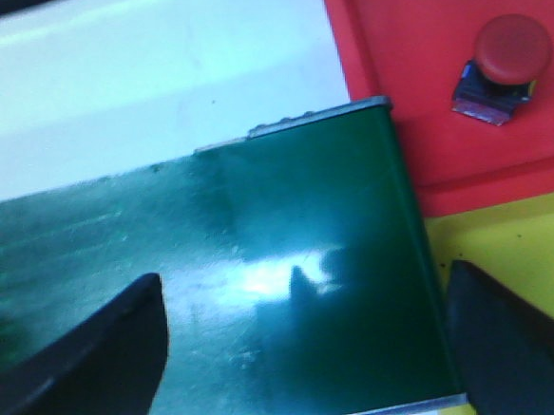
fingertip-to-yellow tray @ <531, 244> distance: 9.1 inches
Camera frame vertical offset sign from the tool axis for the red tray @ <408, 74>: up
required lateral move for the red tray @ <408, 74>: right
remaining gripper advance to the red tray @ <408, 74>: 9.2 inches
